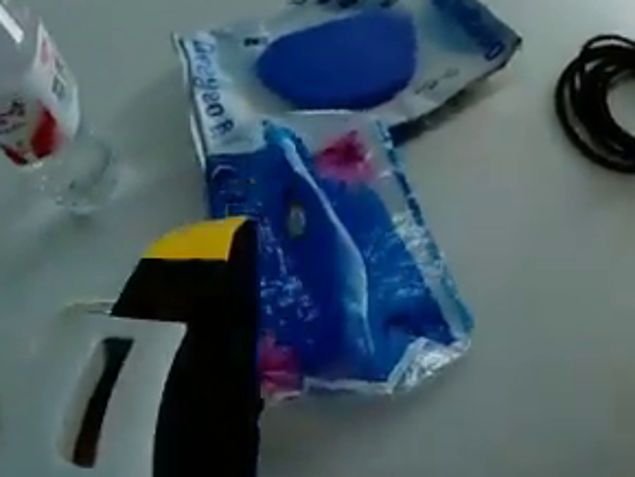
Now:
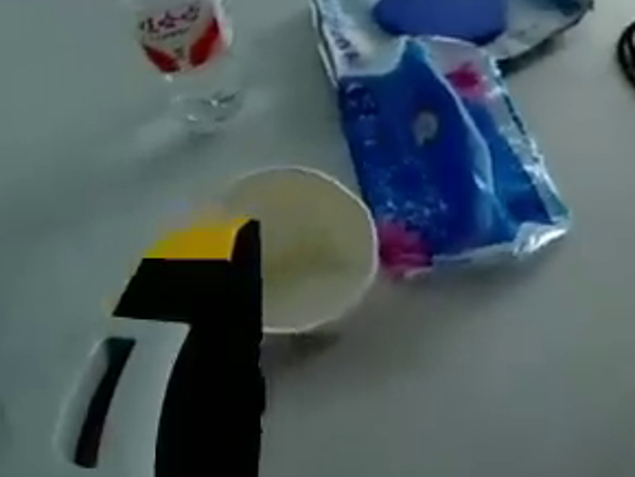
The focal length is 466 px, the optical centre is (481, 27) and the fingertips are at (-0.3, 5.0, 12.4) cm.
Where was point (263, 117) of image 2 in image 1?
[138, 197]
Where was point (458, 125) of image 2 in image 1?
[325, 225]
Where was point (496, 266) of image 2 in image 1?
[373, 401]
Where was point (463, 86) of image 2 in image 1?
[344, 165]
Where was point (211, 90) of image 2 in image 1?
[70, 178]
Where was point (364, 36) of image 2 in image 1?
[243, 98]
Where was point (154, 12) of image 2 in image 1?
out of view
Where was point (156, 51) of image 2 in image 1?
[2, 144]
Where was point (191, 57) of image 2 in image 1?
[34, 150]
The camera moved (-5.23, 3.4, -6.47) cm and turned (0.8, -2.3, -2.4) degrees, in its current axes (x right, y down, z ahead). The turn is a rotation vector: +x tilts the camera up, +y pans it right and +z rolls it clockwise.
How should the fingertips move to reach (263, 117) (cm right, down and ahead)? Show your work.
Match in image 1: (138, 197)
Lens distortion: too large to triangulate
Depth by eye ≈ 26.7 cm
Right of the camera ≈ -13.7 cm
Down from the camera ≈ 5.6 cm
Offset = (right, down, depth) − fingertips = (-13.7, 5.6, 26.7) − (-0.3, 5.0, 12.4) = (-13.4, 0.6, 14.3) cm
Would closing now pinch that exact spot? no
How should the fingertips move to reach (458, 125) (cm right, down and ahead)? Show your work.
Match in image 1: (325, 225)
Lens distortion: too large to triangulate
Depth by eye ≈ 24.8 cm
Right of the camera = (x − centre x) × depth ÷ focal length = (458 − 481) × 24.8 ÷ 466 = -1.2 cm
Down from the camera = (y − centre y) × depth ÷ focal length = (125 − 27) × 24.8 ÷ 466 = 5.2 cm
Offset = (right, down, depth) − fingertips = (-1.2, 5.2, 24.8) − (-0.3, 5.0, 12.4) = (-0.9, 0.2, 12.4) cm
Would closing now pinch that exact spot? no
